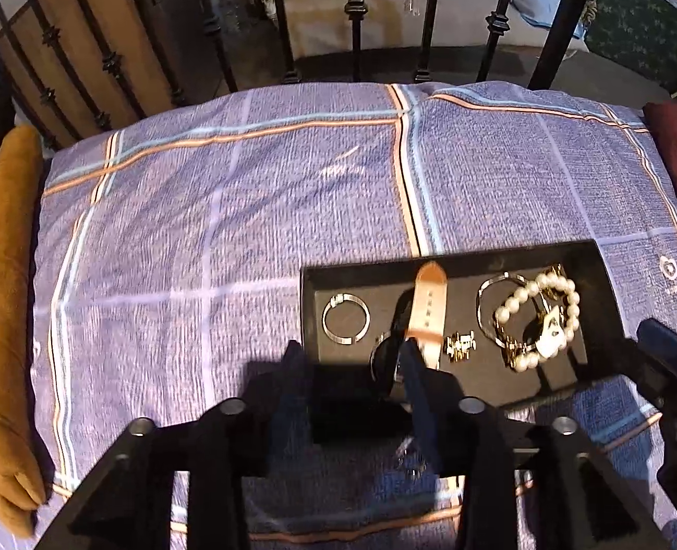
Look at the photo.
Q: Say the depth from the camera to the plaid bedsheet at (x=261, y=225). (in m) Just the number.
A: 0.222
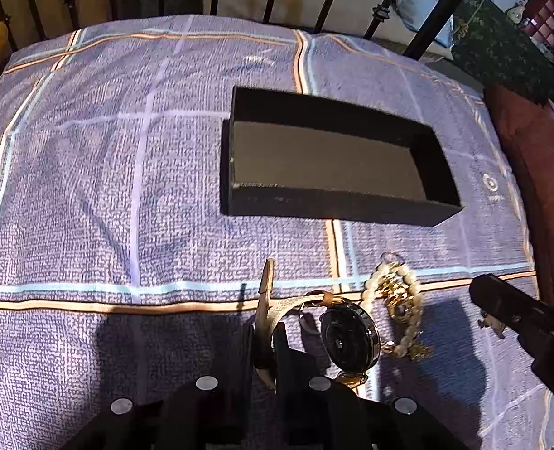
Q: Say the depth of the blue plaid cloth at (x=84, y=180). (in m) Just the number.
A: 0.177
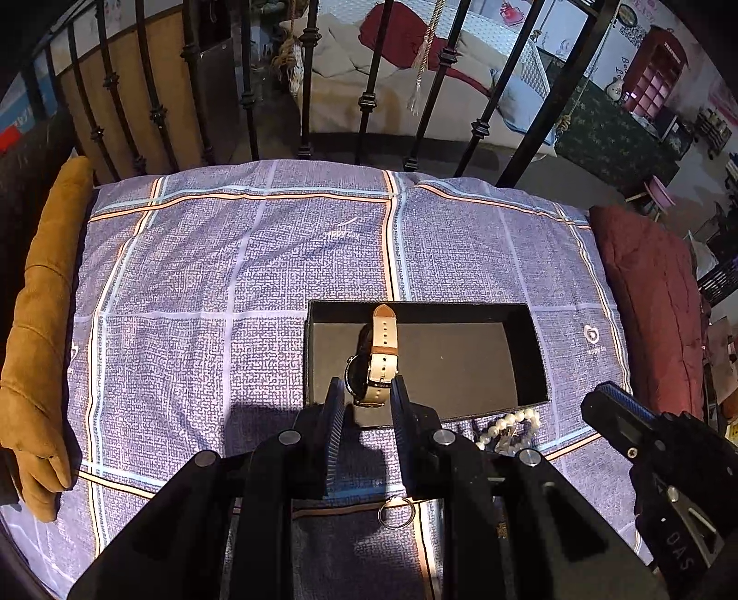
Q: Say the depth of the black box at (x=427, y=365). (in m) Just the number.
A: 0.241
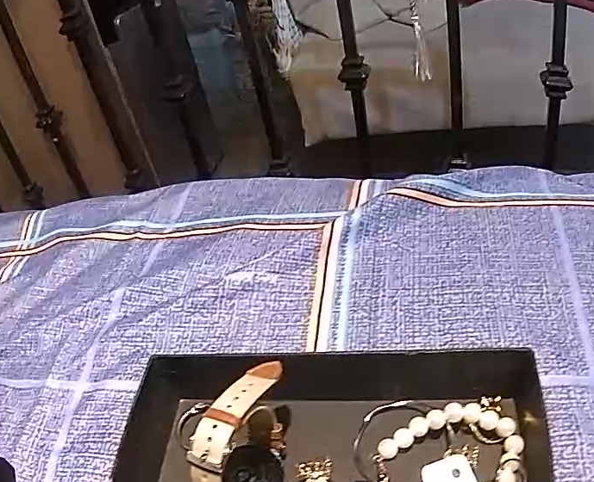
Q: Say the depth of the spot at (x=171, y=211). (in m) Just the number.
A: 0.445
